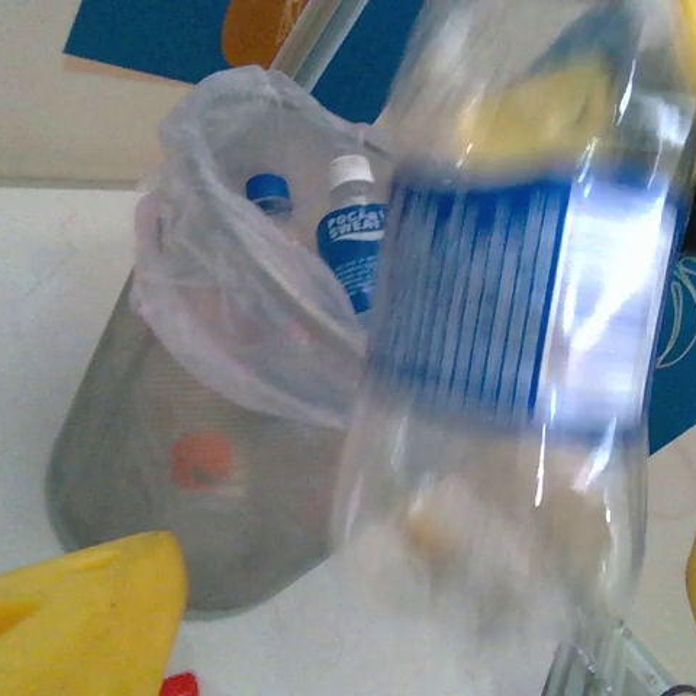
How far should the end effector advance along its axis to be level with the blue label @ 354,239?
A) 5 centimetres B) 26 centimetres C) 9 centimetres D) 15 centimetres
Answer:
B
how much do we shift the wrist sideways to center the fingers on the blue label @ 354,239
A) 4 centimetres to the right B) 4 centimetres to the left
Answer:
B
